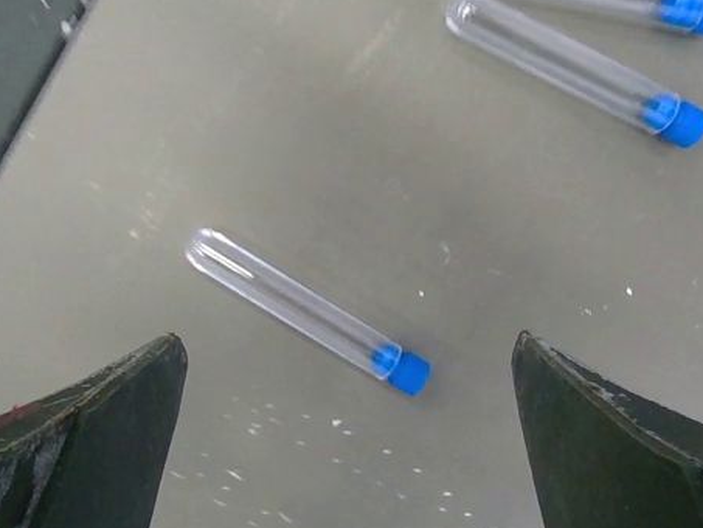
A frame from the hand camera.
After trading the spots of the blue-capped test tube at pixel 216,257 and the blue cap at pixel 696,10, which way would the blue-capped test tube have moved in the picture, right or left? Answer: Right.
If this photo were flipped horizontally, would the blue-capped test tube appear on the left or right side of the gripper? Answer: Right.
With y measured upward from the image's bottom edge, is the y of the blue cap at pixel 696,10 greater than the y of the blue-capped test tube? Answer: Yes.
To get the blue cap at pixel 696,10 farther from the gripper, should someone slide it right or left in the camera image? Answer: Right.
